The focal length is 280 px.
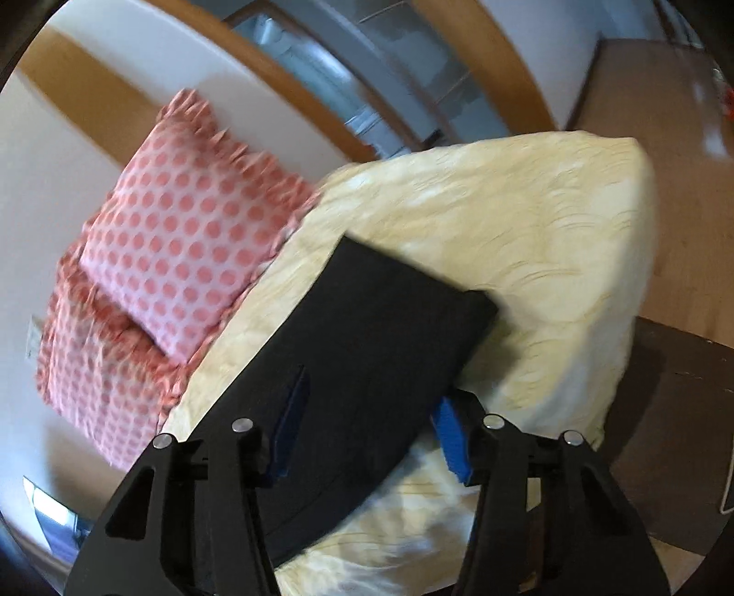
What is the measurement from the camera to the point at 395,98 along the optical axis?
5.606 ft

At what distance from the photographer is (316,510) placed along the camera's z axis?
4.26 inches

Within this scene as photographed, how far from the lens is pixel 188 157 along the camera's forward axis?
36.1 centimetres

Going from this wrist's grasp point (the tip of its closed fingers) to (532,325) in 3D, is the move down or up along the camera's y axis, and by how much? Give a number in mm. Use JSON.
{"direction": "up", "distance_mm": 25}

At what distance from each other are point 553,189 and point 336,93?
303.8 cm

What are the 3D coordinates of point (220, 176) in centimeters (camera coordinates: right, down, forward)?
(-23.7, -20.1, 38.6)

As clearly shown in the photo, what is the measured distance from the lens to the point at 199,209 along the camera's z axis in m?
0.37

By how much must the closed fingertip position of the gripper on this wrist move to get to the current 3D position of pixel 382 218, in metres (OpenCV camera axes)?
(0.013, -0.107, 0.111)

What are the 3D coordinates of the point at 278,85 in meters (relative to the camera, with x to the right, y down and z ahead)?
(-0.200, -0.489, 0.483)

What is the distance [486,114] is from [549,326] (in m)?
1.55

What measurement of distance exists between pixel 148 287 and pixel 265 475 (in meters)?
0.47

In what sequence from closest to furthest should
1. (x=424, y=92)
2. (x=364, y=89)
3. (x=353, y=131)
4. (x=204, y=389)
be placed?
(x=204, y=389) < (x=353, y=131) < (x=424, y=92) < (x=364, y=89)

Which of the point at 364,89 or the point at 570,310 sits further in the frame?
the point at 364,89

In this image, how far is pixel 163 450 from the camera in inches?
2.23

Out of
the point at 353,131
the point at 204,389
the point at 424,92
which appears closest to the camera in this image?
the point at 204,389

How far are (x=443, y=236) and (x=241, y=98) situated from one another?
23.38 inches

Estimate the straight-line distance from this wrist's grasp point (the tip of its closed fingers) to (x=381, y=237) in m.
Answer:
0.13

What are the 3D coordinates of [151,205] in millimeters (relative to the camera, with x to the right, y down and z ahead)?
(-346, -151, 338)

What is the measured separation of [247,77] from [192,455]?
2.305 feet

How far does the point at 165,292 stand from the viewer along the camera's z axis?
388 mm

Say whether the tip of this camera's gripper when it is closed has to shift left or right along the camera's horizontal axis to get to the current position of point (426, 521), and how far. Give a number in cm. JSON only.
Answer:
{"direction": "right", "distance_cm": 2.3}

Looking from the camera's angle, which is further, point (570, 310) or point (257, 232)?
point (257, 232)

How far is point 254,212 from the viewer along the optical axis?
40.6 cm

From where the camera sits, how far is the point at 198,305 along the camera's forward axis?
1.354ft

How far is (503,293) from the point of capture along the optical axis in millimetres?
126

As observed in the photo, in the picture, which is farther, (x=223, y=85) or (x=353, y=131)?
(x=353, y=131)
